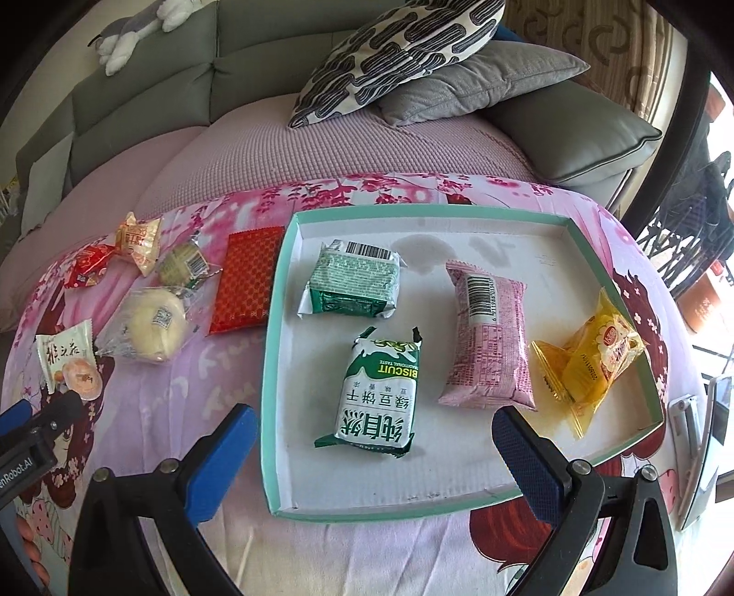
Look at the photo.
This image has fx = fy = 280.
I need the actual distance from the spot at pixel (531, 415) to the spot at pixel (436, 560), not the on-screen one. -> 116 mm
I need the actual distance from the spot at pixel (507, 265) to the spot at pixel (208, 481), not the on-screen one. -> 263 mm
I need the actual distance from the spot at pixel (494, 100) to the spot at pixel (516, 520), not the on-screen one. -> 568 mm
